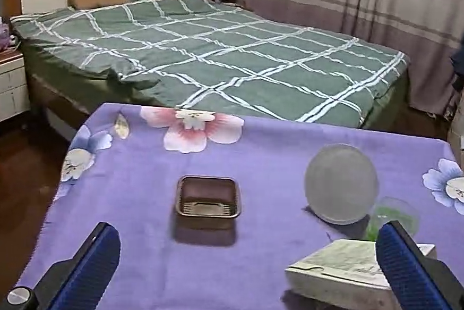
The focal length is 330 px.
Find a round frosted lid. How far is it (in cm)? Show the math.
Position in the image: (341, 184)
Opposite edges: (341, 143), (341, 225)
Span in the image = 225 − 143 = 82 px
Real span ≈ 9.8 cm
Distance = focal length × real span / span in the image = 330 × 9.8 / 82 = 39.4 cm
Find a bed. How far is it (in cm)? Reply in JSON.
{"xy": [204, 54], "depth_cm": 150.4}
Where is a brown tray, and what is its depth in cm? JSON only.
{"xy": [208, 202], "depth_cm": 38.7}
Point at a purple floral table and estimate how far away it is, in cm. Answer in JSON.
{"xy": [225, 299], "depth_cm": 27.5}
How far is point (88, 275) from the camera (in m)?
0.085
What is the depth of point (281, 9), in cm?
323.8
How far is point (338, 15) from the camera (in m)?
2.955
